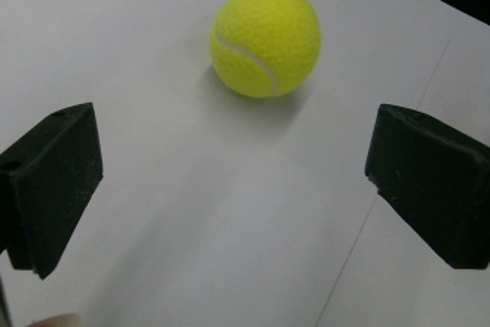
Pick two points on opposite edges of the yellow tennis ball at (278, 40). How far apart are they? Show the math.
Physical span ≈ 6.2 cm
Edge pixels: (210, 40), (319, 40)
Apparent span = 319 - 210 = 109 px
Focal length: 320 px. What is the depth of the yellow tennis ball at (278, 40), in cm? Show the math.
Distance from the camera = focal length · physical span / apparent span = 320 · 6.2 / 109 = 18.2 cm
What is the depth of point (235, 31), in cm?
17.3
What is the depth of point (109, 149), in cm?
17.8
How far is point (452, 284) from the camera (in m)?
0.176
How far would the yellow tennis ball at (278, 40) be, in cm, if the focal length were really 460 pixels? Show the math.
Distance from the camera = focal length · physical span / apparent span = 460 · 6.2 / 109 = 26.2 cm
